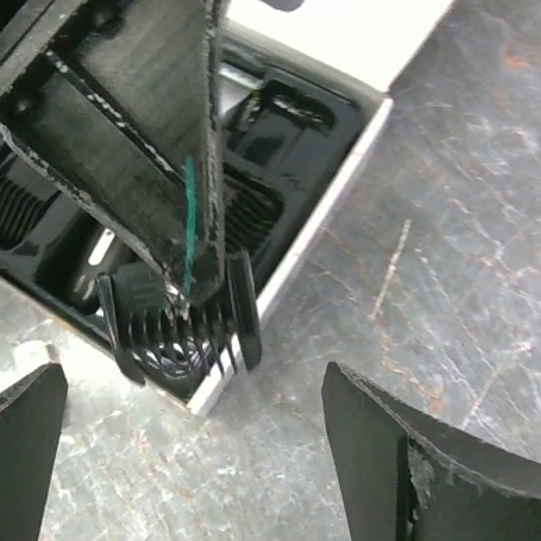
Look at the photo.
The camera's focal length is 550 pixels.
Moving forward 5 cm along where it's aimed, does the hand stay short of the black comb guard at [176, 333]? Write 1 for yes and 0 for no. 0
